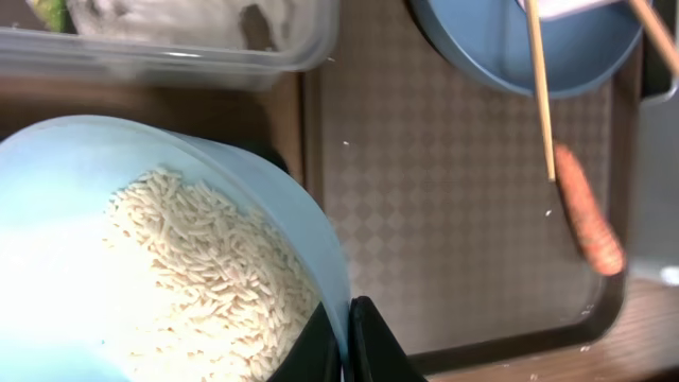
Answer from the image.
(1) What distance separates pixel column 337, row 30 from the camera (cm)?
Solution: approximately 24.0 centimetres
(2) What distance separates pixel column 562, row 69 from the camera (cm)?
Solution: approximately 26.6 centimetres
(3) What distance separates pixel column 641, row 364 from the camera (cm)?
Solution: approximately 35.3 centimetres
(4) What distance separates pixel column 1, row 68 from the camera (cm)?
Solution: approximately 19.2 centimetres
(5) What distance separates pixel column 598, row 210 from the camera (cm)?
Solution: approximately 29.1 centimetres
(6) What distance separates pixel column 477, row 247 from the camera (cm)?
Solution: approximately 28.5 centimetres
